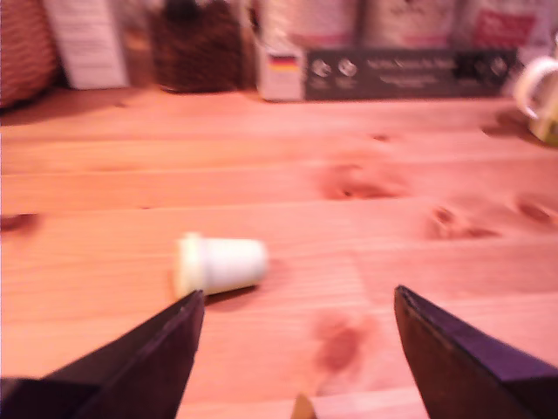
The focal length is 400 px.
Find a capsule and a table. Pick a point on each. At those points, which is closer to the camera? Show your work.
Capsule: pixel (221, 264), depth ≈ 19.8 cm
Table: pixel (366, 139), depth ≈ 35.9 cm
Depths: 19.8 < 35.9
Closer to the camera: capsule
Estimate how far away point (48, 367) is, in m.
0.182
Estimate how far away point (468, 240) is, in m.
0.258
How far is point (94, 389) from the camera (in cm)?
7.6
